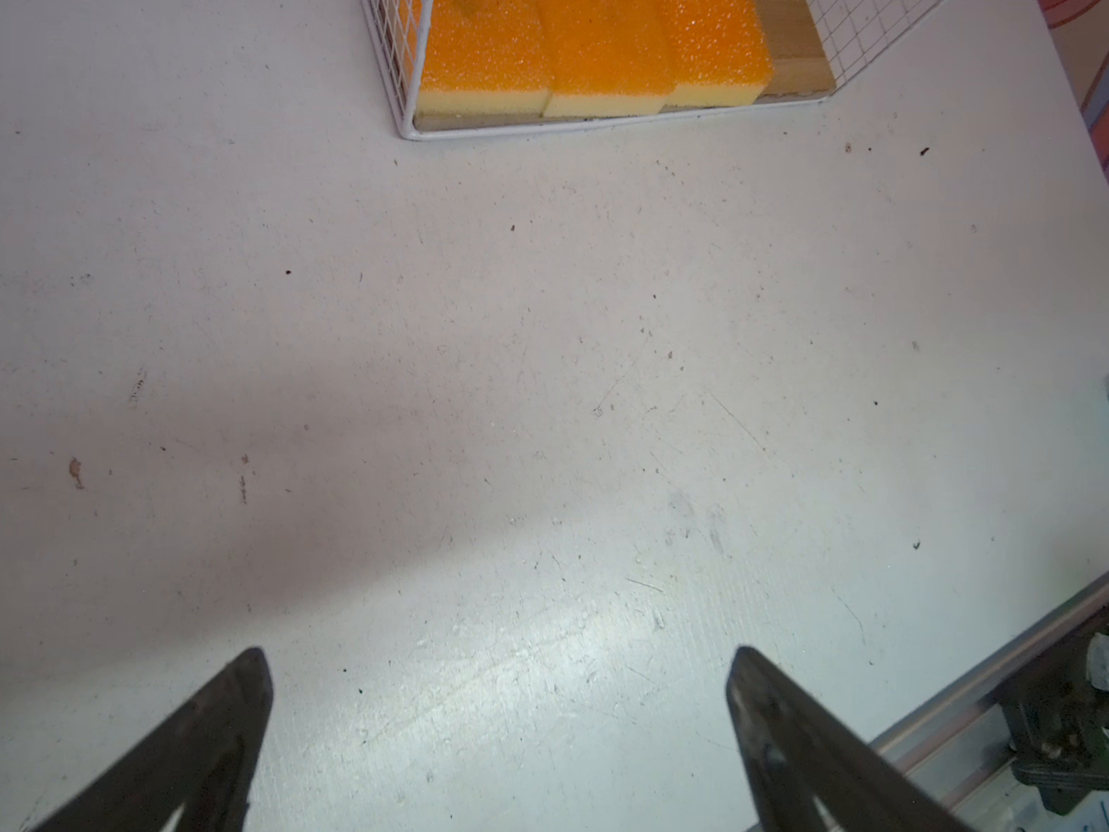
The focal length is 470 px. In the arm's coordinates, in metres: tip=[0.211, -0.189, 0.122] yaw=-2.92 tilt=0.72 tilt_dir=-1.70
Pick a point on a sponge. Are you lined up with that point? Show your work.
Sponge: at (724, 62)
Spot straight below the gripper: (414, 594)
Gap right in the image: about 0.152 m
Gap up in the image: about 0.256 m
Image right, in the arm's axes = (cos(yaw), sin(yaw)) = (cos(-2.92), sin(-2.92)) = (-0.976, -0.220)
Image up, in the arm's axes = (-sin(yaw), cos(yaw)) = (0.220, -0.976)
Move = gap right * image right + gap up * image up = 0.152 * (-0.976, -0.220) + 0.256 * (0.220, -0.976) = (-0.092, -0.283) m
New position = tip + move = (0.211, -0.189) + (-0.092, -0.283) = (0.119, -0.472) m
Distance to move = sqrt((-0.092)^2 + (-0.283)^2) = 0.298 m
Lined up (within 0.02 m)? 0.298 >= 0.02, so no
